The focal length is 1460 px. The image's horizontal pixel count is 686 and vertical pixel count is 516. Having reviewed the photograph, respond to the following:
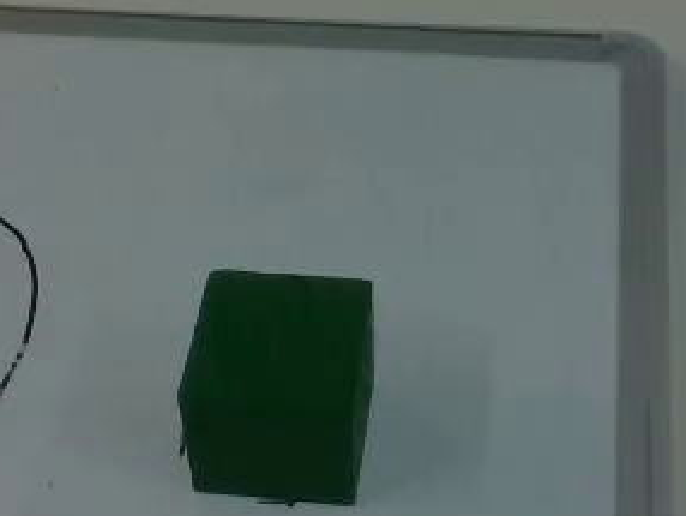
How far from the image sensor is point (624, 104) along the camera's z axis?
1.793ft

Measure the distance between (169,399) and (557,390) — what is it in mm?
122

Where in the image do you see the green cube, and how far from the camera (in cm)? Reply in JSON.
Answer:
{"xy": [284, 387], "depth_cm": 39.4}

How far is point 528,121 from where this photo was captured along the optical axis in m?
0.543

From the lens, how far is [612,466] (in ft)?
1.414

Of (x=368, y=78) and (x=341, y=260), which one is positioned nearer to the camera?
(x=341, y=260)

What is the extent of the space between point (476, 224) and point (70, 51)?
0.612ft

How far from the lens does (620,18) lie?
58.4cm

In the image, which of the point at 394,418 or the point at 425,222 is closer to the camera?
the point at 394,418

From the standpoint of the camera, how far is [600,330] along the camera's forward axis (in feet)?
1.540

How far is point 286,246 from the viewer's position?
504 mm

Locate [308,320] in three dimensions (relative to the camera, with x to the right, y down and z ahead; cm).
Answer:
(-1.0, 1.8, 40.9)

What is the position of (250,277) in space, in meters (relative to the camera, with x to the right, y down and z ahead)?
(-0.027, 0.006, 0.420)

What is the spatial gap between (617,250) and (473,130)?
78 millimetres

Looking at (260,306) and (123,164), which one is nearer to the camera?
(260,306)

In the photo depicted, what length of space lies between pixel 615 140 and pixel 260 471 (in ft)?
0.651

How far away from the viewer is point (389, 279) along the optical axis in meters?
0.489

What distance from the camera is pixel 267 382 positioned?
39.5cm
